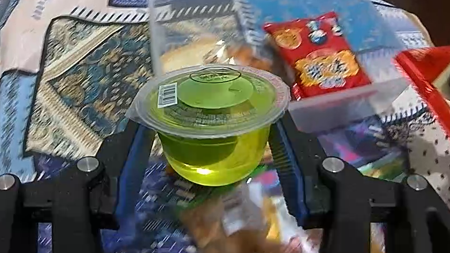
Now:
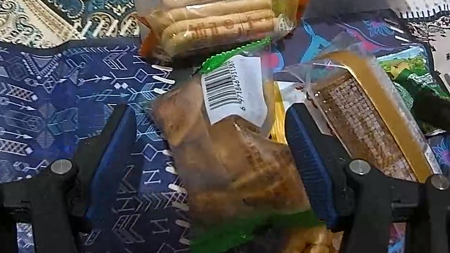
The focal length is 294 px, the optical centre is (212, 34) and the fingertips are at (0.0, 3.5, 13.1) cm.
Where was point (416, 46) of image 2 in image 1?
[393, 151]
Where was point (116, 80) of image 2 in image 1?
[147, 194]
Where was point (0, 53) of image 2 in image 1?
[44, 164]
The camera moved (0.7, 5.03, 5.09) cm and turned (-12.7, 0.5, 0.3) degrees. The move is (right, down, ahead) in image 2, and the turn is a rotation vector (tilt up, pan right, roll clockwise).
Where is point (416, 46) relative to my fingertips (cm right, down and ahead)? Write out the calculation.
Same point in image 1: (393, 151)
Lens distortion: too large to triangulate
Depth: about 20.5 cm
Right of the camera: about 17.3 cm
Down from the camera: about 1.1 cm
Offset = (right, down, depth) - fingertips = (17.3, 1.1, 20.5) - (0.0, 3.5, 13.1) = (17.3, -2.4, 7.4) cm
Would closing now pinch that exact spot? no
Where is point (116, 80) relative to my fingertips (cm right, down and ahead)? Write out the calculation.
Same point in image 1: (147, 194)
Lens distortion: too large to triangulate
Depth: about 17.6 cm
Right of the camera: about -6.0 cm
Down from the camera: about 2.9 cm
Offset = (right, down, depth) - fingertips = (-6.0, 2.9, 17.6) - (0.0, 3.5, 13.1) = (-6.0, -0.6, 4.5) cm
Would closing now pinch that exact spot? no
